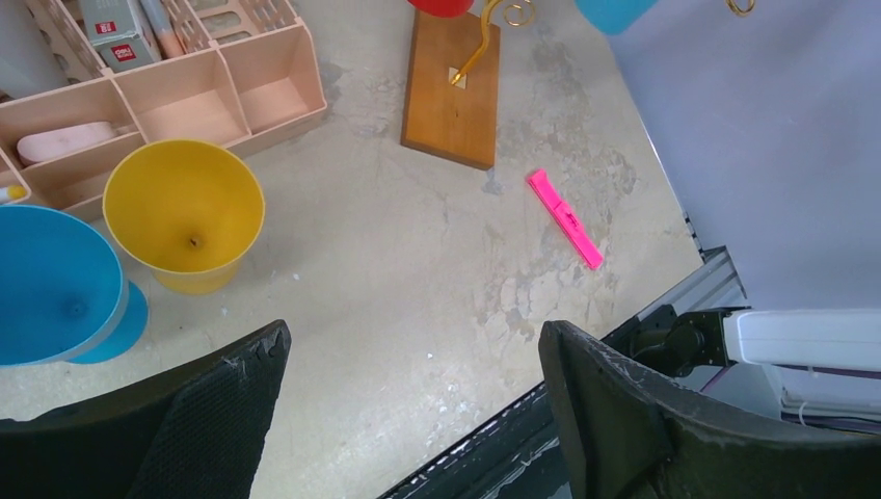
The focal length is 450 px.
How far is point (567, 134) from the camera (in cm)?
66.0
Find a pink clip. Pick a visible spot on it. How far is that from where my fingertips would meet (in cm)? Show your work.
Where the fingertips would meet: at (423, 329), depth ~ 14.8 cm
Pink clip: at (558, 207), depth ~ 60.8 cm
Forward = object depth - fingertip depth = 60.8 - 14.8 = 46.0 cm
Right of the fingertips ~ 15.9 cm
Down from the fingertips ~ -8.8 cm
Distance = sqrt(forward**2 + right**2 + down**2) = sqrt(46.0**2 + 15.9**2 + (-8.8)**2) = 49.5 cm
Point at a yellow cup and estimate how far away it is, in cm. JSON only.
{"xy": [185, 207], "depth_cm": 32.9}
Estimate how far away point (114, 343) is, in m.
0.360
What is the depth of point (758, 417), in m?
0.077
